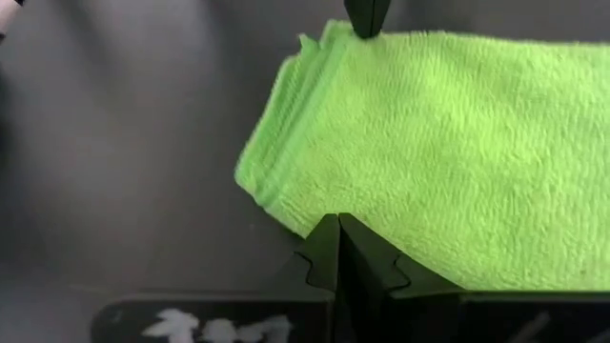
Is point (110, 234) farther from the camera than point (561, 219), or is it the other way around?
point (110, 234)
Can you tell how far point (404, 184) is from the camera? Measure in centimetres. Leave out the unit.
12.8
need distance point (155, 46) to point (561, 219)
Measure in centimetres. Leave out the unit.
23.9
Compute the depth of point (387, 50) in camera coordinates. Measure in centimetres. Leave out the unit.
15.2
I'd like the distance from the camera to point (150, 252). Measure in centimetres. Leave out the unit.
14.9
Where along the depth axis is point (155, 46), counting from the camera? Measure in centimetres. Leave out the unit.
20.6
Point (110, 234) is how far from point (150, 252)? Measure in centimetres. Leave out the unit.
2.7
